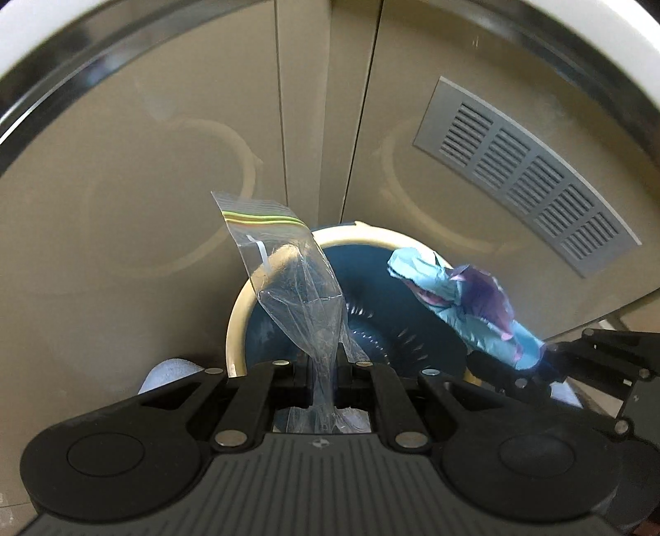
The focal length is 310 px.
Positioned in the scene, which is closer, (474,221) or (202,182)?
(202,182)

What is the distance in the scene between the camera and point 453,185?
11.46 inches

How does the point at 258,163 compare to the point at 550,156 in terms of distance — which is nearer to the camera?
the point at 550,156

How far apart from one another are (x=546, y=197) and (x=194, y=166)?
0.296 m

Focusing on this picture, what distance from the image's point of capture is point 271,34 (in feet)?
0.550

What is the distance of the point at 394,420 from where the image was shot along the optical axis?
6.8 centimetres

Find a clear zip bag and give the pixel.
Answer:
(285, 264)

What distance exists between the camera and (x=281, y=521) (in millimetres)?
38

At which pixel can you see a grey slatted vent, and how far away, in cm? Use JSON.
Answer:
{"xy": [524, 177], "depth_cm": 22.4}

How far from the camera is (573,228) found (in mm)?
218

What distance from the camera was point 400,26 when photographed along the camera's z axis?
0.183 meters

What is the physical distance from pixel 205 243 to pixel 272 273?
16.3cm

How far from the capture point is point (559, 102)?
14.8cm

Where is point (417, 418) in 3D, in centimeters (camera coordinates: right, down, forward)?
(2.3, 3.5, 6.9)

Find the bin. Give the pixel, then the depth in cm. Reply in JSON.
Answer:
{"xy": [237, 326], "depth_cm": 34.5}

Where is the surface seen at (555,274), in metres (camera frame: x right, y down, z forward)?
(0.258, -0.003, 0.273)

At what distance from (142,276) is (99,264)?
0.051 m

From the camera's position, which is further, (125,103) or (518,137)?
(518,137)

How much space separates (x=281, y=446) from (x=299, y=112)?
0.290 m

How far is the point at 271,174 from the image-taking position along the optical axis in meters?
0.302
